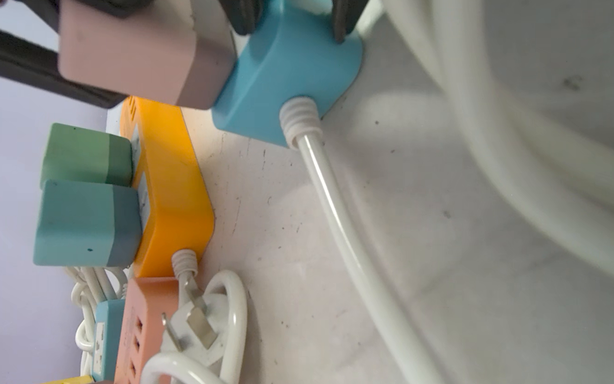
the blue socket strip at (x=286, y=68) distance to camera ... 92mm
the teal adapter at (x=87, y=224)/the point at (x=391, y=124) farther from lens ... the teal adapter at (x=87, y=224)
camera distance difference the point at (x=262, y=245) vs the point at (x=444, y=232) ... 56mm
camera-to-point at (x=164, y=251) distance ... 164mm
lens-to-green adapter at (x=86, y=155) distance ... 187mm
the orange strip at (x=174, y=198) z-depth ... 170mm
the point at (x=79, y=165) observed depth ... 182mm
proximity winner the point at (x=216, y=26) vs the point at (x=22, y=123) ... the point at (x=216, y=26)
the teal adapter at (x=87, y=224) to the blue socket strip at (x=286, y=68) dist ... 134mm
